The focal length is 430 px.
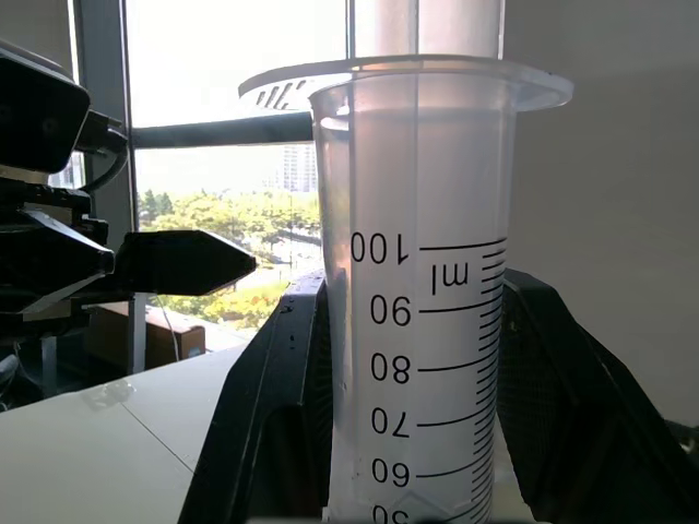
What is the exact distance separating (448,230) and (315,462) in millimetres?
42

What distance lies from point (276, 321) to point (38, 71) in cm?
14.9

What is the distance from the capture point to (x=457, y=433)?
0.078 meters

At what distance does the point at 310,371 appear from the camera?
0.066m

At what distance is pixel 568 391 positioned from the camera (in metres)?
0.060

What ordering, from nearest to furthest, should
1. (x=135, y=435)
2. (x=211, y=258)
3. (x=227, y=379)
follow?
(x=227, y=379)
(x=211, y=258)
(x=135, y=435)

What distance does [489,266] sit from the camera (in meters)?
0.073

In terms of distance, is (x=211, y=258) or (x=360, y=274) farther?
(x=211, y=258)

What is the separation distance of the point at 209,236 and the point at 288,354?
128 millimetres

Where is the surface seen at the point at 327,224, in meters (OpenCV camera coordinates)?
(-0.003, -0.007, 0.077)

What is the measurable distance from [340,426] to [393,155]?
51mm

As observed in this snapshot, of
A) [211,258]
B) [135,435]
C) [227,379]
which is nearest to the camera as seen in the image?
[227,379]

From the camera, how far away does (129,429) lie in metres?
0.486

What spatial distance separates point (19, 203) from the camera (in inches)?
6.01

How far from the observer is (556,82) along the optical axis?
0.229ft

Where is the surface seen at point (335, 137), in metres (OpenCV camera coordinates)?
(-0.001, -0.021, 0.072)

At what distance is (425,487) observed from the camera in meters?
0.079

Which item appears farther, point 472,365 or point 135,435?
point 135,435

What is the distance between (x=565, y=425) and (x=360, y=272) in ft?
0.123

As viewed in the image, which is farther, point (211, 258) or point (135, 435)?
point (135, 435)

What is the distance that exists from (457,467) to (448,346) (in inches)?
0.97

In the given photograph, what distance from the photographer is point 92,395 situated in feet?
1.826

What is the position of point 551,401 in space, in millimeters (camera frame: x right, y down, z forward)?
(31, 21, 63)
